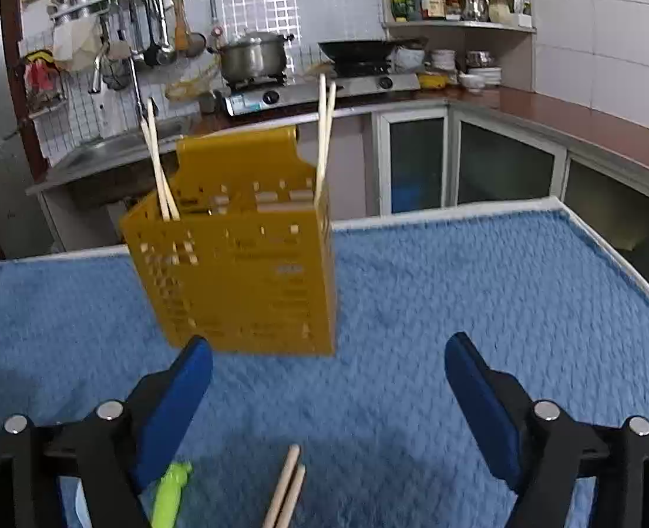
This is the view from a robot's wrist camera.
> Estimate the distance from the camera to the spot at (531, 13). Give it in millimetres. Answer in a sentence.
The spot at (531, 13) sits about 1141 millimetres away.
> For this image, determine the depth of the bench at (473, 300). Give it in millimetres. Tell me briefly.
323 millimetres from the camera.
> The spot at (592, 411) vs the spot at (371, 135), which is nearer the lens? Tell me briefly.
The spot at (592, 411).
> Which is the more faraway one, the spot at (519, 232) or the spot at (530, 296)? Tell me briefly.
Probably the spot at (519, 232).
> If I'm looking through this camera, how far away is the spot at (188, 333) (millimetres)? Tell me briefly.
Close to 294 millimetres.
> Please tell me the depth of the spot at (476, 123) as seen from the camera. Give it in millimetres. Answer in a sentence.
The depth is 1097 millimetres.
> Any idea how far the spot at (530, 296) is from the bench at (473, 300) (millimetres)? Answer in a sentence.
I'd say 62 millimetres.
